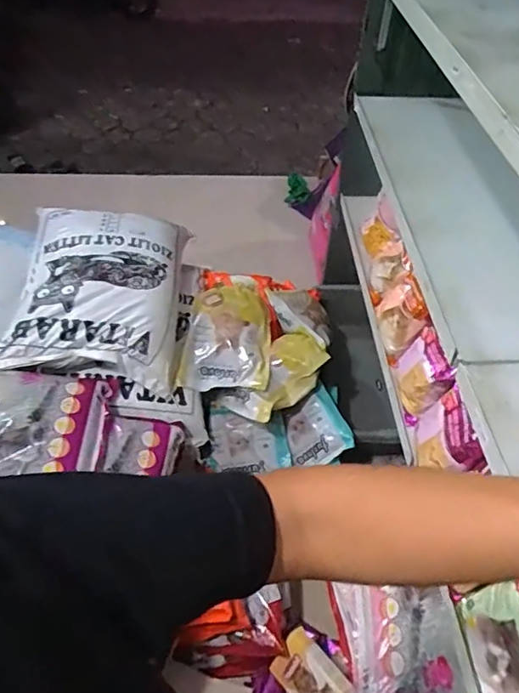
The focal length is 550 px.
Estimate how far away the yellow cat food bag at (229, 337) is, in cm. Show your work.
Edge pixels: (231, 282), (231, 388)
Real span ≈ 26.2 cm
Apparent span = 388 − 282 = 106 px
Depth = focal length × real span / apparent span = 550 × 26.2 / 106 = 135.9 cm
